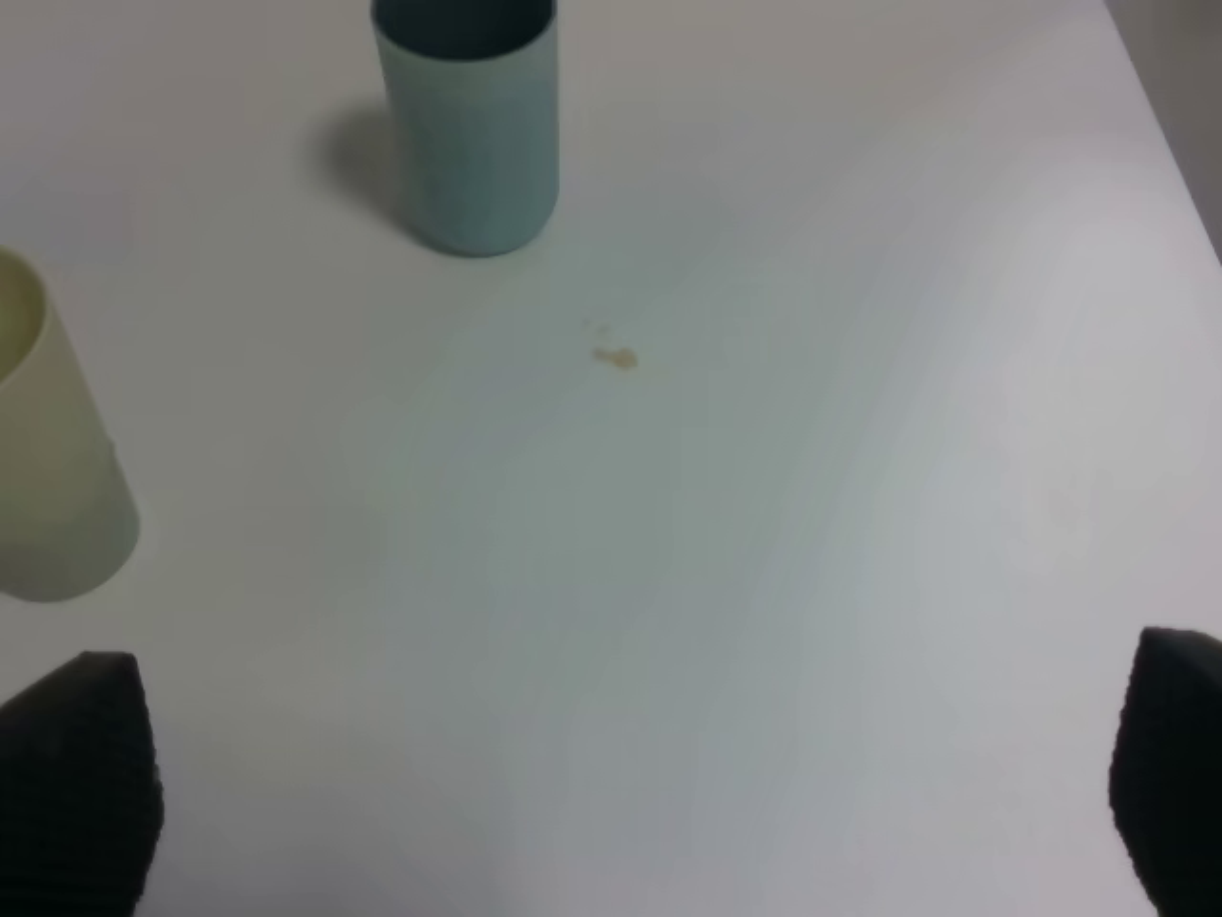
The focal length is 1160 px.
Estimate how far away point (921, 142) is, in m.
0.557
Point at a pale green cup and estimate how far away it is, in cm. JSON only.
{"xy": [48, 461], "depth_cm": 34.2}
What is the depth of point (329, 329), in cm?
46.7
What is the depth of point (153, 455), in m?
0.425
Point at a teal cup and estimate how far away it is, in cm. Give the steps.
Position in the image: (468, 119)
Edge pixels: (394, 128), (558, 128)
Size in pixels = 558 - 394 = 164 px
Physical size ≈ 6.4 cm
Depth = focal length × physical size / size in pixels = 1160 × 6.4 / 164 = 45.3 cm
